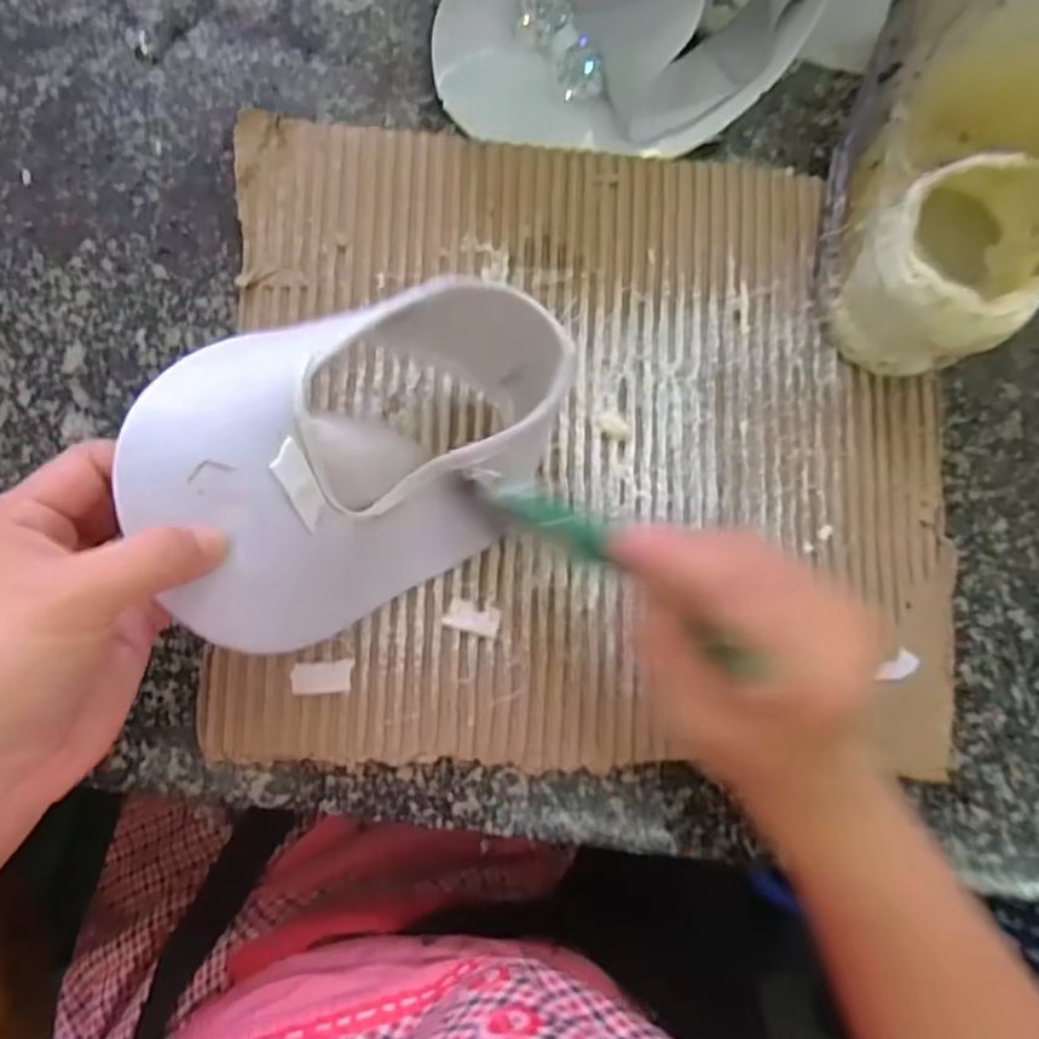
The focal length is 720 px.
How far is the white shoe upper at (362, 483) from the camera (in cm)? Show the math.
Opposite edges: (162, 601), (573, 364)
True size ≈ 17.5 cm
Size in the image = sqrt((573 - 162)^2 + (601 - 364)^2) = 474 px
Depth = focal length * true size / size in the image = 720 * 17.5 / 474 = 26.6 cm
